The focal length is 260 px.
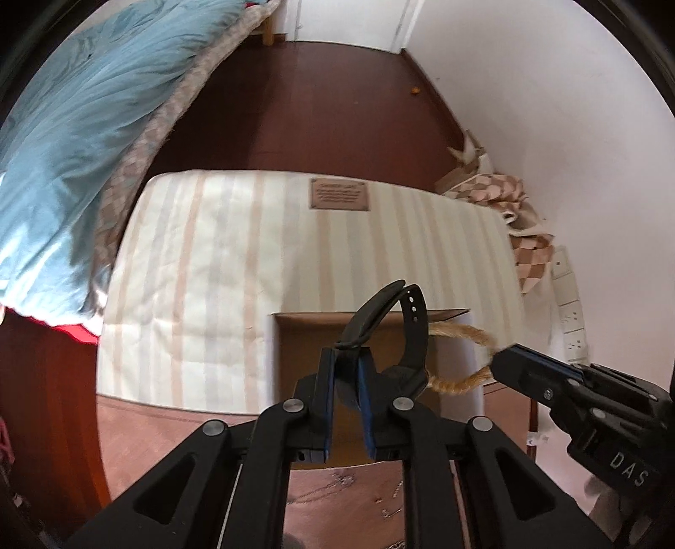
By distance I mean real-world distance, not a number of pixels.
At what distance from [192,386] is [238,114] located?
1.20m

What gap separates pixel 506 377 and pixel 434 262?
0.22 metres

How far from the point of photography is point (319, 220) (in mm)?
300

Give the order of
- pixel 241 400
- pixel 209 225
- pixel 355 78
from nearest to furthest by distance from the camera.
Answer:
1. pixel 241 400
2. pixel 209 225
3. pixel 355 78

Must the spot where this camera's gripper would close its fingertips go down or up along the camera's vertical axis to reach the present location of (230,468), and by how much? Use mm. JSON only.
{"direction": "down", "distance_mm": 19}

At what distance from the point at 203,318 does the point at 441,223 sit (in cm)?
32.0

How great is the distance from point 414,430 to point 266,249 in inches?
9.85

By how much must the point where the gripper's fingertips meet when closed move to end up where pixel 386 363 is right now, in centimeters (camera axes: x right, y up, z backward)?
(4.9, -4.5, -12.8)

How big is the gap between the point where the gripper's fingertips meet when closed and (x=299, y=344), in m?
0.13

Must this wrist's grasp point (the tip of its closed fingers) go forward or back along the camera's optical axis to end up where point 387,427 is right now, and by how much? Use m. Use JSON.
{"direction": "back", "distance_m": 0.058}

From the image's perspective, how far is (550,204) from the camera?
0.62m

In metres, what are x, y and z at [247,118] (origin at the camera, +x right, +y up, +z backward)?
(-0.415, 0.759, -0.941)

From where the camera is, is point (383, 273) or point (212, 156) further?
point (212, 156)

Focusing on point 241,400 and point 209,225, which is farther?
point 209,225

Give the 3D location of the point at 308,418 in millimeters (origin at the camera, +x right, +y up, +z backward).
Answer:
(-10, -42, -75)

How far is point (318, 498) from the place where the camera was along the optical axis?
0.20 meters

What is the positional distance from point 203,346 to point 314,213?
0.642 feet

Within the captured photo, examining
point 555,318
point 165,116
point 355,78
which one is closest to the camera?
point 165,116

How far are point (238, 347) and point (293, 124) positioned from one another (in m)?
1.06

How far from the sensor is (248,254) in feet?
0.89

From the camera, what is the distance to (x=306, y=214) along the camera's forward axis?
11.78 inches

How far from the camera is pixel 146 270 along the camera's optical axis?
0.800 feet

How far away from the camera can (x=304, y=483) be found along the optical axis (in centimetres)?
20.6

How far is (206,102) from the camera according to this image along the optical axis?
3.139ft

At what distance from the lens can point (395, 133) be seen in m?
1.05

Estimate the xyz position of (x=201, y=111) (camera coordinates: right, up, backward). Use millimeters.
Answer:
(-682, 868, -930)
